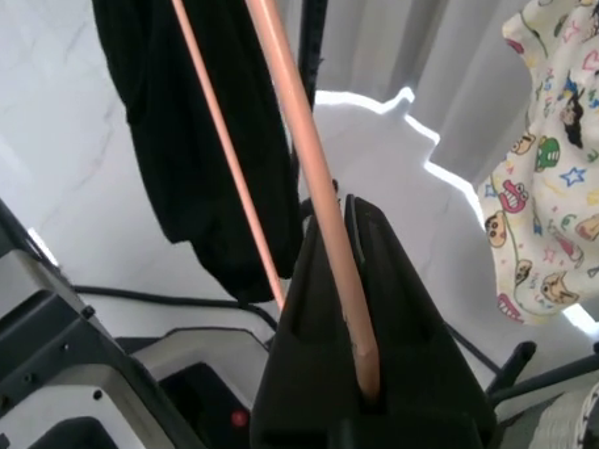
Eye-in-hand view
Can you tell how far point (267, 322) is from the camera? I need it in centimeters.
114.8 cm.
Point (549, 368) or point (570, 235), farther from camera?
Point (549, 368).
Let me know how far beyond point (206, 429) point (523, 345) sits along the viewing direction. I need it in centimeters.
34.6 cm.
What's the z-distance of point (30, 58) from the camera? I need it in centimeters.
155.2 cm.
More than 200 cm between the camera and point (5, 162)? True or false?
False.
